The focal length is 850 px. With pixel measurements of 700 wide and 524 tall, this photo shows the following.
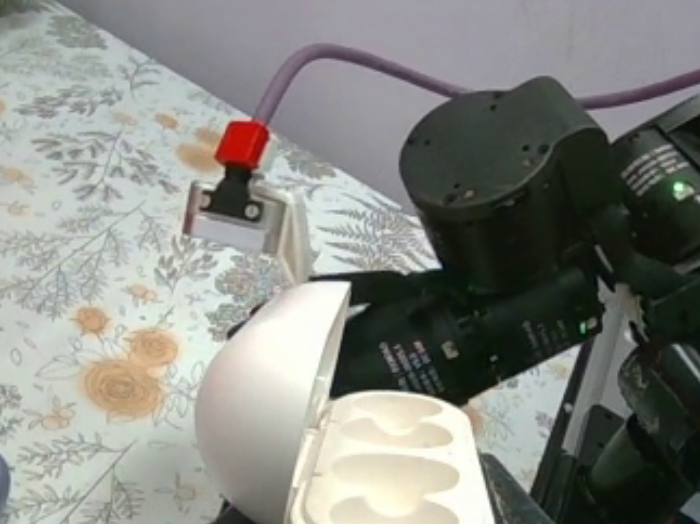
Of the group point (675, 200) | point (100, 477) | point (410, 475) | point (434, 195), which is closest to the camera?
point (410, 475)

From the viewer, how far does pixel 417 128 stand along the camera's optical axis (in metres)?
0.316

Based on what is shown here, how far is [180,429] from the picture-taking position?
0.463m

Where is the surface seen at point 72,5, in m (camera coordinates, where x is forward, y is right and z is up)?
(0.877, -0.269, 0.247)

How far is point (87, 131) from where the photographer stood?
26.67 inches

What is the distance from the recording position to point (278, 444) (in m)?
0.098

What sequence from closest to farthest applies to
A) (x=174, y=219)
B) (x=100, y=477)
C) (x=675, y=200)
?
1. (x=675, y=200)
2. (x=100, y=477)
3. (x=174, y=219)

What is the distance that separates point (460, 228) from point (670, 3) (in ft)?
1.578

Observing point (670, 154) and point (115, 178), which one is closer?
point (670, 154)

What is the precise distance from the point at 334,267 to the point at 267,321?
1.777 feet

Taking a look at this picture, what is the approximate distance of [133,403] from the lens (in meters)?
0.465

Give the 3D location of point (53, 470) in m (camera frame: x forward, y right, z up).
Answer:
(0.410, -0.144, -0.101)

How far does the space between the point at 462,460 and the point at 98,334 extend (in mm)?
423

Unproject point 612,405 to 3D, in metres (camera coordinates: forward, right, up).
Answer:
(0.640, 0.203, -0.111)

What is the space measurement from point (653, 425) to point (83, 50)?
0.583 m

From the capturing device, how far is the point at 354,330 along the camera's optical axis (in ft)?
1.161

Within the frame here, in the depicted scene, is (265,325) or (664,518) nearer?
(265,325)

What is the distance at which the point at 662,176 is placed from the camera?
343 millimetres

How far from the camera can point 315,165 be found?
0.780 metres

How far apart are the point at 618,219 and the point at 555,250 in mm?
27

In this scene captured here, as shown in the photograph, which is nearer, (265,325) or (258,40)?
(265,325)

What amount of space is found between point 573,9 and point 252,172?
0.459 meters

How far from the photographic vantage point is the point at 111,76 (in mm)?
763
